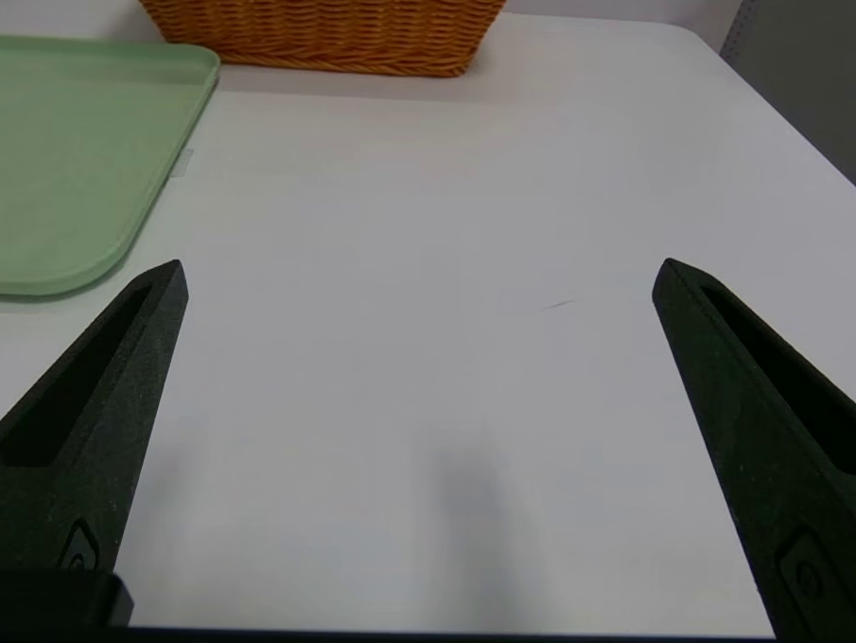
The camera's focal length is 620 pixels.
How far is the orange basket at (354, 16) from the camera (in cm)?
43.4
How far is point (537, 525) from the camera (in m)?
0.20
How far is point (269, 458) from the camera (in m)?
0.21
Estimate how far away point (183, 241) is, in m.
0.30
